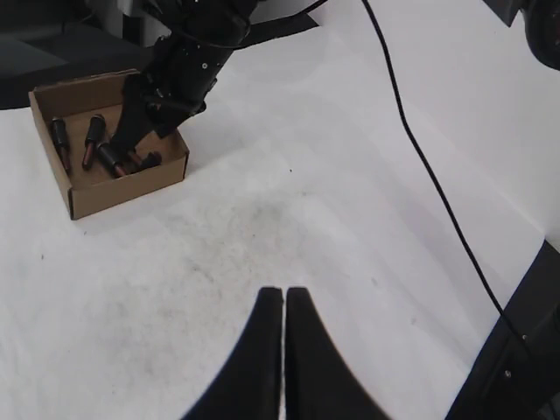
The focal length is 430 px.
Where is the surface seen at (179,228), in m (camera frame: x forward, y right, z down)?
(0.482, -0.112, 0.042)

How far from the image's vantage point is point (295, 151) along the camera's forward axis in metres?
0.63

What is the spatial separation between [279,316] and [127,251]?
38.3cm

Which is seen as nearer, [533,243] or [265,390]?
[265,390]

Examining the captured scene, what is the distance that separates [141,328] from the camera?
1.305 ft

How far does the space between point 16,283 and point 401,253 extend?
16.49 inches

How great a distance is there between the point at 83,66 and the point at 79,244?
12.41 inches

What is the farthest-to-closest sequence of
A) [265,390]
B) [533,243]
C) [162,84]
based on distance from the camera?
[533,243]
[162,84]
[265,390]

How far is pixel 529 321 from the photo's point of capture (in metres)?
0.52

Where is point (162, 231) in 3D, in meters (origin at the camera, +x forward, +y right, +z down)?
(0.474, -0.129, 0.044)

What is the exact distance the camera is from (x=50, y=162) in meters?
0.49

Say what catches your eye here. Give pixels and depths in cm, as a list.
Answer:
- box (131, 184): 46.8 cm

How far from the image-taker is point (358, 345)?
444mm

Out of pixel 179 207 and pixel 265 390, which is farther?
pixel 179 207

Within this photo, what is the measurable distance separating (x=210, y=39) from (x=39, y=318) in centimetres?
28.4

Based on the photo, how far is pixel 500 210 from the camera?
0.66 metres

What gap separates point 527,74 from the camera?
59.1 cm

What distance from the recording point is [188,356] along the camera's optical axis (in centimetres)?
39.1
